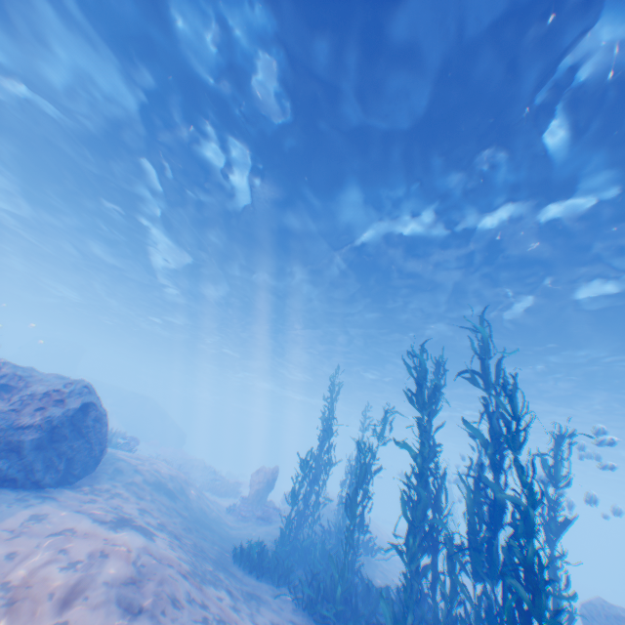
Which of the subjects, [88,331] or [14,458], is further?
[88,331]

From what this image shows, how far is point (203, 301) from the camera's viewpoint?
25.2 m

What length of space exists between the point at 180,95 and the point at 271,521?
18236mm

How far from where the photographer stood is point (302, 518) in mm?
12578

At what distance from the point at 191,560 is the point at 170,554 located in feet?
2.94

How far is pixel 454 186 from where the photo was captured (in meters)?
10.7

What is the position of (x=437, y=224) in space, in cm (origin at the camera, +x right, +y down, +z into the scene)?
(492, -346, 1225)

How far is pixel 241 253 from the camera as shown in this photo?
1773 centimetres

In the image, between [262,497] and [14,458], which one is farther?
[262,497]

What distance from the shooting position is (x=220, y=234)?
1675 centimetres

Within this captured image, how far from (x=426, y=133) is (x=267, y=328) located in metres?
19.9

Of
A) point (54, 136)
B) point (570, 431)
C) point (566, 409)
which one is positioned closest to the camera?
point (570, 431)

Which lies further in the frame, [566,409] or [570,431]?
[566,409]

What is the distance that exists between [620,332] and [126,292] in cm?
3431

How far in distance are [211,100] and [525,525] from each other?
14.0 metres

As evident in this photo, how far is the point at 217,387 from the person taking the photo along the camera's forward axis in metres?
59.5

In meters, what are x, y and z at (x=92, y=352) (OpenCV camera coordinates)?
(-44.68, 8.02, 63.41)

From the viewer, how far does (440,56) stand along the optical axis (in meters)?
7.76

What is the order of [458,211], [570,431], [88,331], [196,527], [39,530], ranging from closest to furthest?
[39,530]
[570,431]
[196,527]
[458,211]
[88,331]

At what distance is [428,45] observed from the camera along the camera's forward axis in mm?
7645

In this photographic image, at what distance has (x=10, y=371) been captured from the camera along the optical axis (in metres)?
9.75

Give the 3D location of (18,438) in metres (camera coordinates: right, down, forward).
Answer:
(-7.29, 3.13, 7.73)

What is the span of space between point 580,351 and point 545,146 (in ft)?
43.8
